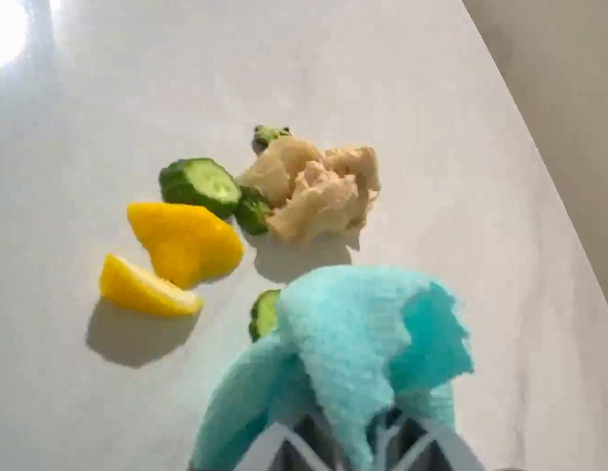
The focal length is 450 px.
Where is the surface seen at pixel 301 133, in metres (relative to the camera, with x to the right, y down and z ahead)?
(-0.002, -0.054, 0.236)

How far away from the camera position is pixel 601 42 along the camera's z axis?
80.5 cm

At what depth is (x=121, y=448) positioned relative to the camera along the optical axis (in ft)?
0.365

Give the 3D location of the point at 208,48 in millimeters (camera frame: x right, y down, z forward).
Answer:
(-45, -88, 213)

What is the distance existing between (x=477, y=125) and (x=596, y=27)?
578 mm

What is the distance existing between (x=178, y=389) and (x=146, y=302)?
0.027 metres

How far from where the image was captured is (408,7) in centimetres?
52.0

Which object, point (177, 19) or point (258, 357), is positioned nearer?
point (258, 357)

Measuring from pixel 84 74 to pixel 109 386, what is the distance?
10.7 centimetres

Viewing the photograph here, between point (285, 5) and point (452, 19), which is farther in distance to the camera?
point (452, 19)

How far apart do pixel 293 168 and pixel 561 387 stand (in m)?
0.322

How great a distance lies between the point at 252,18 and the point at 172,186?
0.475 ft

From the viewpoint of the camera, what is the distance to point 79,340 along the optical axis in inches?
4.64

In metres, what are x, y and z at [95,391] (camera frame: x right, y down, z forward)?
(-0.055, 0.040, 0.114)

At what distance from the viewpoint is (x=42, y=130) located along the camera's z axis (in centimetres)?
13.7

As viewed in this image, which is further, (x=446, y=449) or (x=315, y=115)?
(x=315, y=115)

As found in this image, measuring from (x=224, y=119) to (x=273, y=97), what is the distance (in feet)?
0.144

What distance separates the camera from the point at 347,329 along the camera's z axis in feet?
0.286

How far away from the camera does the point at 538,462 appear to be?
10.28 inches

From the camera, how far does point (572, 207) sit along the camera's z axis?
0.851 meters

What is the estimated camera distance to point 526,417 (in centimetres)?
27.6

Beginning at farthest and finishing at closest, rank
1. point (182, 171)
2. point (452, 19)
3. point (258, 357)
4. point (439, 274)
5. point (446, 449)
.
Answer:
point (452, 19), point (439, 274), point (182, 171), point (258, 357), point (446, 449)

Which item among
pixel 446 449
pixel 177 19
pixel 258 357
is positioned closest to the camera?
pixel 446 449
